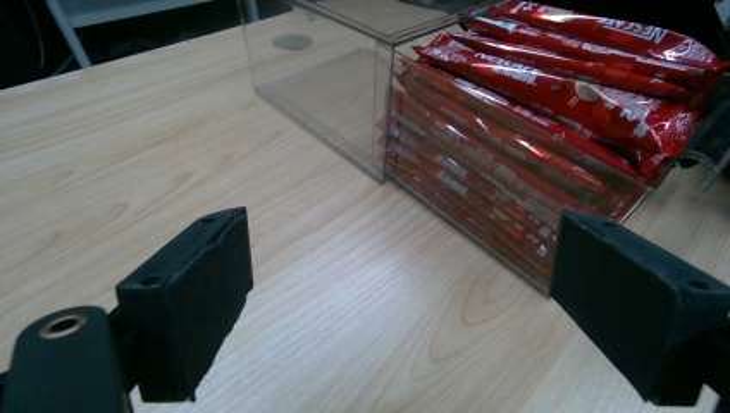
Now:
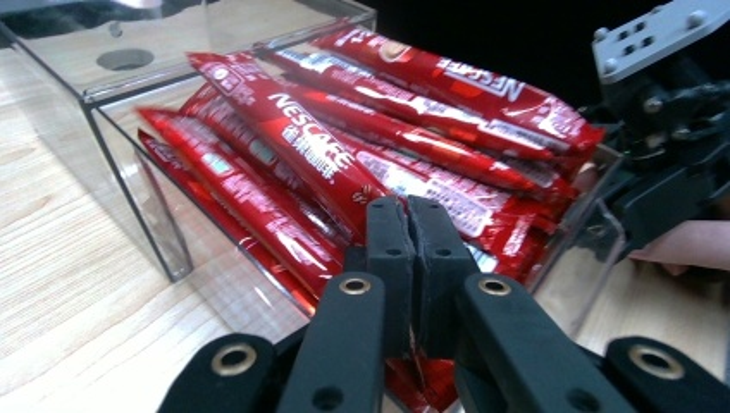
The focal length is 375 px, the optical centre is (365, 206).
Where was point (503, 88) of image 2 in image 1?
[651, 34]
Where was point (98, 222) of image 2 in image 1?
[318, 147]
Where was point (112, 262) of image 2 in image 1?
[337, 171]
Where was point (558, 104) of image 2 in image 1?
[695, 43]
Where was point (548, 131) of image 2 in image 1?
[687, 61]
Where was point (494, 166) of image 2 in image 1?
[653, 80]
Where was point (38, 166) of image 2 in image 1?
[264, 112]
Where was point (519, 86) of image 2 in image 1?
[663, 32]
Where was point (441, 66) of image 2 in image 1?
[600, 22]
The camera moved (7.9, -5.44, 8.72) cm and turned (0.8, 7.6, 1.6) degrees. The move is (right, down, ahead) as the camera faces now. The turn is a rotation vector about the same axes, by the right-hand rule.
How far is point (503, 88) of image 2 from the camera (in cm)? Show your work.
Same point in image 1: (651, 34)
Lens distortion: small
Without the rotation = (651, 34) rotated by (-0.8, -7.6, -1.6) degrees = (574, 48)
Shift in x = 574 - 503 = 71 px
Pixels from centre = 574 - 365 = 209 px
Depth = (focal length * move right - pixels from centre * move ahead) / shift = (375 * 7.9 - 209 * 8.72) / 71 = (2962.5 - 1822.48) / 71 = 1140.02 / 71 = 16.1 cm
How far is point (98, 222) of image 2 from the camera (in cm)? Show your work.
Same point in image 1: (318, 147)
Lens distortion: small
Without the rotation = (318, 147) rotated by (-0.8, -7.6, -1.6) degrees = (265, 153)
Shift in x = 265 - 98 = 167 px
Pixels from centre = 265 - 365 = -100 px
Depth = (focal length * move right - pixels from centre * move ahead) / shift = (375 * 7.9 - (-100) * 8.72) / 167 = (2962.5 - (-872)) / 167 = 3834.5 / 167 = 23.0 cm
